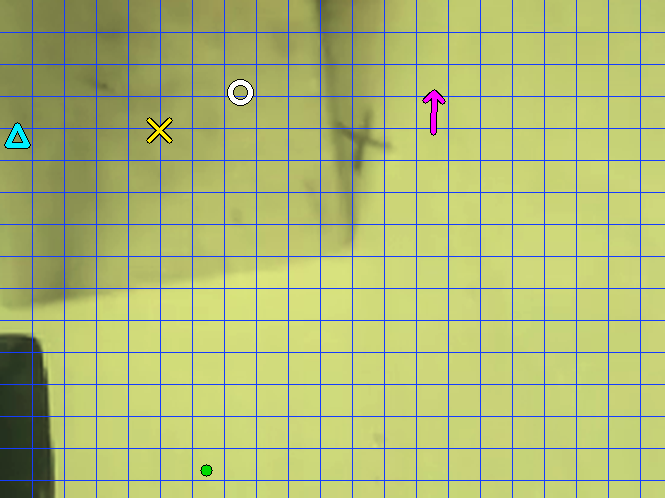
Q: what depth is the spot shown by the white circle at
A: It's 13.4 cm away.
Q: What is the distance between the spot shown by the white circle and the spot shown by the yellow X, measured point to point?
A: It's about 1.0 cm.
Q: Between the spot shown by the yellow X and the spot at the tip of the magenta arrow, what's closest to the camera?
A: It's the spot shown by the yellow X.
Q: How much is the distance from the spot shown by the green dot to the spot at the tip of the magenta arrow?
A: Approximately 6.3 cm.
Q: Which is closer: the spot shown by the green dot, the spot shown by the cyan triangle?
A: I'd say the spot shown by the cyan triangle.
